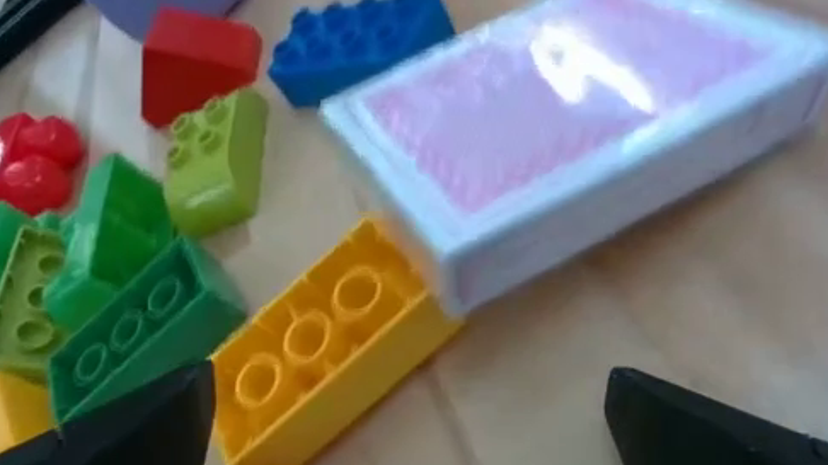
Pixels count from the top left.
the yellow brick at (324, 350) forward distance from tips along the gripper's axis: 0.8 inches
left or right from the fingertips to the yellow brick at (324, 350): left
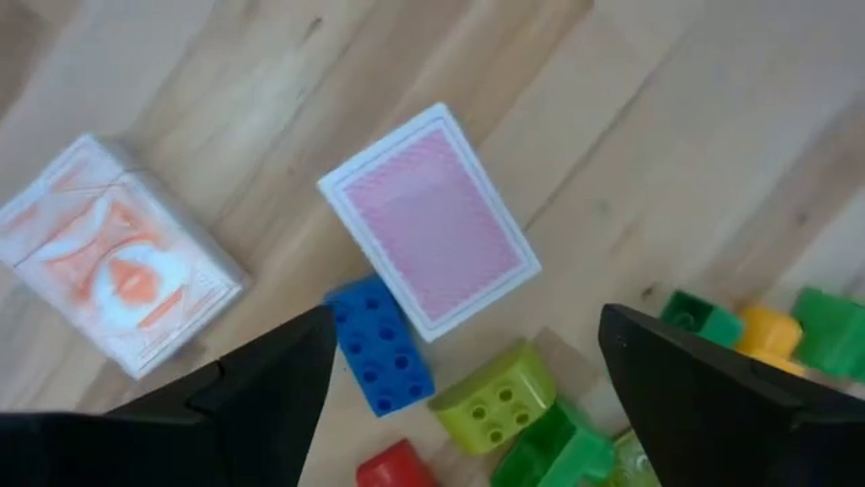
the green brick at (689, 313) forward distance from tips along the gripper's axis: 4.0 inches
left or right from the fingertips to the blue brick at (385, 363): left
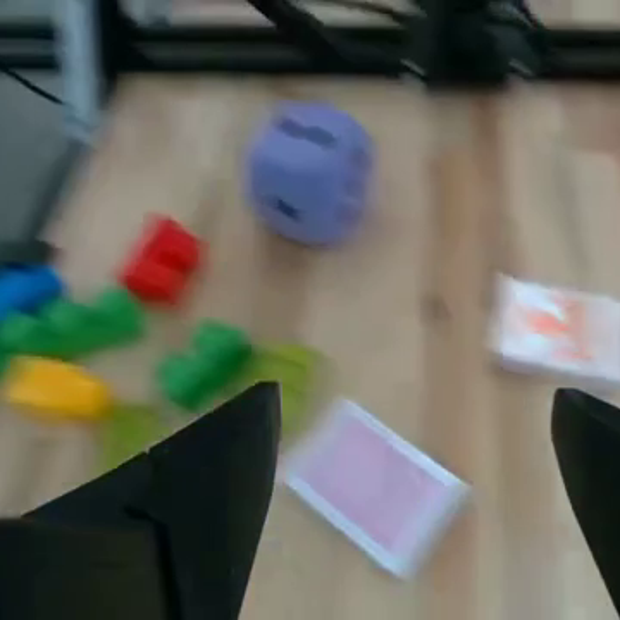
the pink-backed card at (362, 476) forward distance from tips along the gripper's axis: 7.2 inches
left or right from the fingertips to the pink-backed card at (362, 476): left
